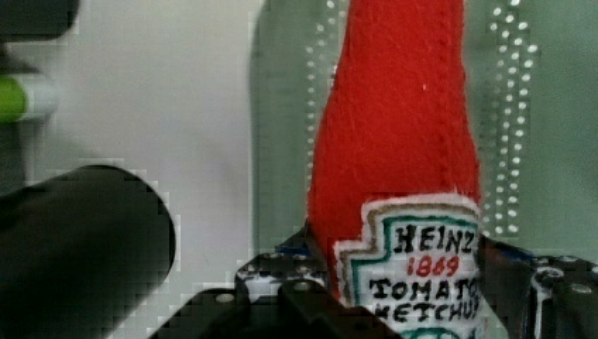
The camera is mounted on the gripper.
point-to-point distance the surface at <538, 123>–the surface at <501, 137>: 0.8 inches
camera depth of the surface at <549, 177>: 9.4 inches
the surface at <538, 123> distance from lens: 9.3 inches
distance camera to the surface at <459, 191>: 5.3 inches
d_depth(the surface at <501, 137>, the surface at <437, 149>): 4.1 inches
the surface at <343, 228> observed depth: 5.3 inches
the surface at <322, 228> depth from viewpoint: 5.5 inches
